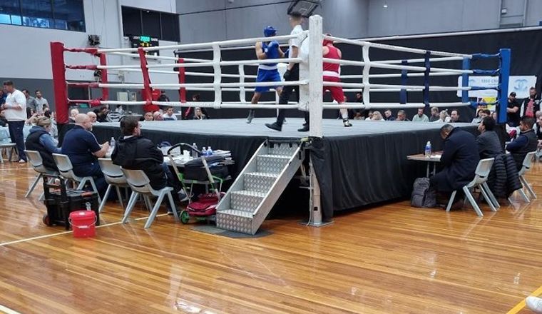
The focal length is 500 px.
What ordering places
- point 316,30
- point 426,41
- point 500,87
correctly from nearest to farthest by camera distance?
point 316,30
point 500,87
point 426,41

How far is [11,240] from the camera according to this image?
4496mm

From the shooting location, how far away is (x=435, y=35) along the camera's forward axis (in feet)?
39.0

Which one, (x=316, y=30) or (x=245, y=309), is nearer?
(x=245, y=309)

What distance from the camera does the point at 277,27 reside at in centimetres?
2020

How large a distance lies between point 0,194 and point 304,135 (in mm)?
4533

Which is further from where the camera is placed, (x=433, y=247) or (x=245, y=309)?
(x=433, y=247)

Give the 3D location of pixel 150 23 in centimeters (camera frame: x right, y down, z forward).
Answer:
(-468, -515, 1919)

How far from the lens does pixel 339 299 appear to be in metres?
3.03

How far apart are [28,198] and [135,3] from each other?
13276 mm

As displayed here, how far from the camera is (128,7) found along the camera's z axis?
59.5 ft

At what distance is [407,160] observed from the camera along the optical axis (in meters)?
6.15

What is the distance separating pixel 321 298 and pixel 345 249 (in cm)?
108

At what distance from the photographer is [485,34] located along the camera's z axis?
1126 centimetres

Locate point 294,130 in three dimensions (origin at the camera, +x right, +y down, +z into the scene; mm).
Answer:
(280, -305, 5816)

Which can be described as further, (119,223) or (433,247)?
(119,223)

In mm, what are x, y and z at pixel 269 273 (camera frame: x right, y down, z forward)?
(-8, 826, 3514)

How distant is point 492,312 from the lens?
2.81 m

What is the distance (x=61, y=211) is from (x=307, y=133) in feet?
8.54

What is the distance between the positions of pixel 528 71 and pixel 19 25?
558 inches

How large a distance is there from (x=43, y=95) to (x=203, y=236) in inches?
527

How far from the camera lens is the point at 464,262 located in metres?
3.71

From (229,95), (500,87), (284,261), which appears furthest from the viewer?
(229,95)
